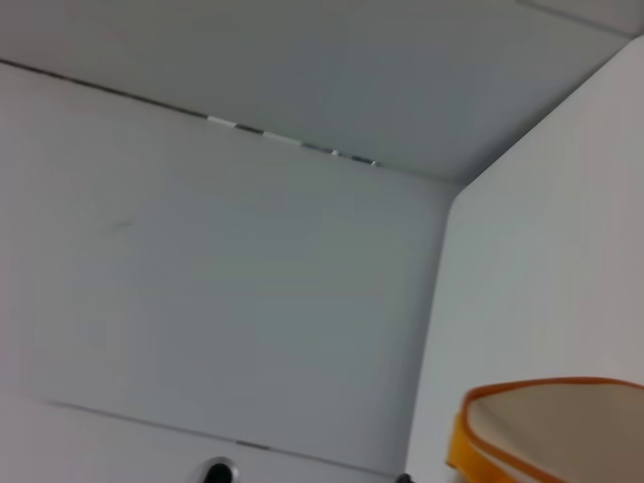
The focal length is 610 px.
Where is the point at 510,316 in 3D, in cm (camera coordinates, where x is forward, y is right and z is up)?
(58.5, 17.4, -7.0)

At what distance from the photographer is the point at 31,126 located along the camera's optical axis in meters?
0.842

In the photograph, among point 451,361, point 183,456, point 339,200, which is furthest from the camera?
point 339,200

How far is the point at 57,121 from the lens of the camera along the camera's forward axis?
84.7 centimetres

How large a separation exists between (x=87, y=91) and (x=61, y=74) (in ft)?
0.121

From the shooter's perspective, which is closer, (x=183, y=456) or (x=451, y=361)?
(x=451, y=361)

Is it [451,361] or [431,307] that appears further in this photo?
[431,307]

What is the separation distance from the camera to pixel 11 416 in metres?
0.771

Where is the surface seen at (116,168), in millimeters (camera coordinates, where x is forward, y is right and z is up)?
(848, -294, 103)

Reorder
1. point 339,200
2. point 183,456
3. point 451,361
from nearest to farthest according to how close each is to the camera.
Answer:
point 451,361 → point 183,456 → point 339,200

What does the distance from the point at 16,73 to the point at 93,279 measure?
30.8 cm

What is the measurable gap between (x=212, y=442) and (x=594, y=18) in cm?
65.4

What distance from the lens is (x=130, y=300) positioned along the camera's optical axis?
2.694ft

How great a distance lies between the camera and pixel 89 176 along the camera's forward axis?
84.0 centimetres

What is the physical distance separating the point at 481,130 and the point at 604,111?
206 millimetres

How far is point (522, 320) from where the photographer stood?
0.558m

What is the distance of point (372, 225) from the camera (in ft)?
2.934

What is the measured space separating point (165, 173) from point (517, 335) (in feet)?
1.744

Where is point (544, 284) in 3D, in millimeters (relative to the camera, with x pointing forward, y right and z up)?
(533, 188, -36)

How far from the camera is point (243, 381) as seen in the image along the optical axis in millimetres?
828

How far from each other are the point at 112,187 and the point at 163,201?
2.77 inches

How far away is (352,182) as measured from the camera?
90.0cm

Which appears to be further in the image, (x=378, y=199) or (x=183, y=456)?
(x=378, y=199)
